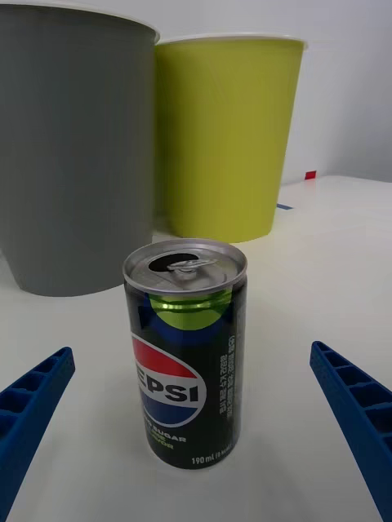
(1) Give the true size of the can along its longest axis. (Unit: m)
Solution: 0.113 m
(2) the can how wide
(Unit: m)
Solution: 0.048 m
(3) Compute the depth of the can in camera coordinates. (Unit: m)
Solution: 0.124 m
